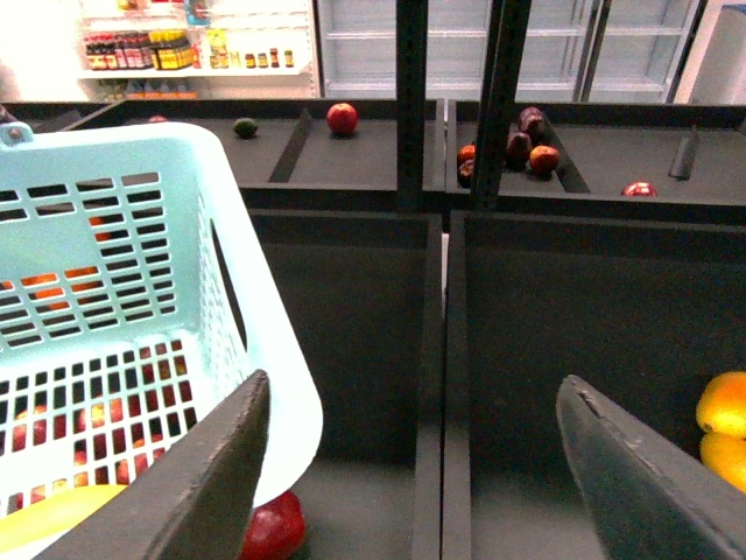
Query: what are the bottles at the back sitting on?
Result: The bottles are on a white shelf behind the black bins.
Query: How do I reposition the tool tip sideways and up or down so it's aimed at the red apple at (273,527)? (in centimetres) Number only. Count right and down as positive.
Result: -10.3, 34.7
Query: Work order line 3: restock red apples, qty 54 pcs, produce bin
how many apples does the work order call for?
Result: 54 pcs
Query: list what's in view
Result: A pale green plastic basket, black display bins, some red and orange round produce, a dark green item, yellow-orange items, shelves with bottles and jars, and two gripper fingers.
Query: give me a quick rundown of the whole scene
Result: It looks like a store produce section with mostly empty black bins and a few scattered red, orange and green items. A pale slotted basket fills the left side, with gripper fingers in the lower corners. Behind the bins are a shelf of bottles and jars and some empty white shelving.
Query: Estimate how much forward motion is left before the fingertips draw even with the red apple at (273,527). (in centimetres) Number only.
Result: 18.7
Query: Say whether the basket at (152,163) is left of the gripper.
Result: Yes.
